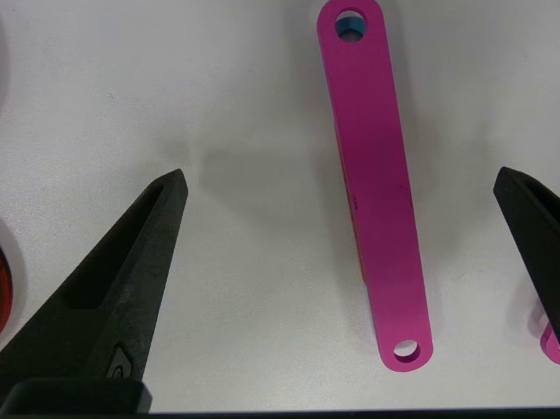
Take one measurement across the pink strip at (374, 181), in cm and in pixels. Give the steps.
Actual span ≈ 2.0 cm
Edge pixels: (346, 187), (407, 176)
Span in the image = √((407 - 346)² + (187 - 176)²) = 62 px
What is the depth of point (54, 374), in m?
0.062
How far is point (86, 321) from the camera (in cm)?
7.0
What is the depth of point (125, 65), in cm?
12.2
